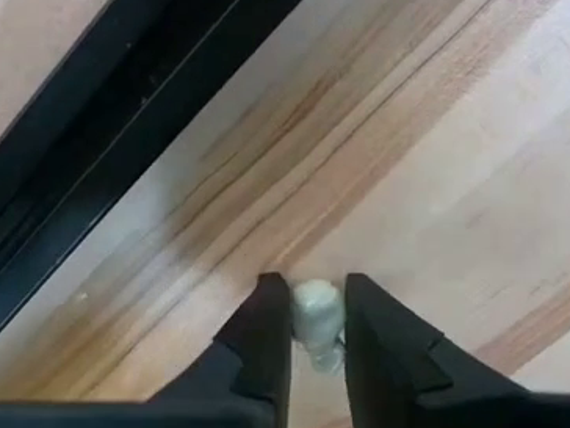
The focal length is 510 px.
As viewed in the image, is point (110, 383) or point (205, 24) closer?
point (205, 24)

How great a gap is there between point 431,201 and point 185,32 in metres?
0.050

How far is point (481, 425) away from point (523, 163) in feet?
0.175

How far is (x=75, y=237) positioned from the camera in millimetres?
89

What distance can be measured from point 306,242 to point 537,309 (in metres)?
0.048

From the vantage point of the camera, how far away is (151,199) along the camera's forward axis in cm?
8.7

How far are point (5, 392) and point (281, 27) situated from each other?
0.294 feet

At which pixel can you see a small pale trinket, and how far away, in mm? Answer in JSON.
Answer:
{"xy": [313, 312], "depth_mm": 94}

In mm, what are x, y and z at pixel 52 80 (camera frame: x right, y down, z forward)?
(-37, -21, 78)

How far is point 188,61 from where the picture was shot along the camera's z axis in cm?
7.9

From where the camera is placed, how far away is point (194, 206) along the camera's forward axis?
0.289 ft

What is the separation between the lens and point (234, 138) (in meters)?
0.084

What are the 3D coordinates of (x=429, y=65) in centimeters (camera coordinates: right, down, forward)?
(2.3, -2.3, 8.1)

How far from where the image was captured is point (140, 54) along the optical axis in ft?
0.253

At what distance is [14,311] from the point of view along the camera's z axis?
0.094m

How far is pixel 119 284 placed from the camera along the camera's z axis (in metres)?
0.094

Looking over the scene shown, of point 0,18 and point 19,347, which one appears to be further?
point 19,347
